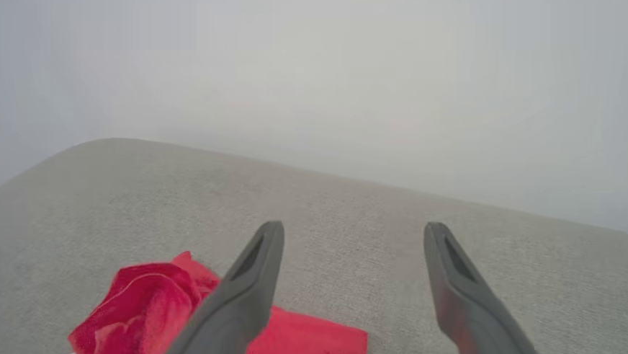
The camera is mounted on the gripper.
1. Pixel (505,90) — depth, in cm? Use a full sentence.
In camera coordinates, pixel (505,90) has a depth of 46.6 cm.
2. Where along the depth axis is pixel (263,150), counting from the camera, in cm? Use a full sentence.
In camera coordinates, pixel (263,150) has a depth of 72.8 cm.
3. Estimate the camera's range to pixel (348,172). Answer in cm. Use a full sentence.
From the viewpoint of this photo, pixel (348,172) is 66.9 cm away.
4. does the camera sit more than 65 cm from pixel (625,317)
No
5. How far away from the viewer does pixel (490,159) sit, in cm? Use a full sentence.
The distance between the lens and pixel (490,159) is 53.3 cm.
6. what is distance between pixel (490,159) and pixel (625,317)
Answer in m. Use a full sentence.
Pixel (490,159) and pixel (625,317) sit about 0.304 m from each other.
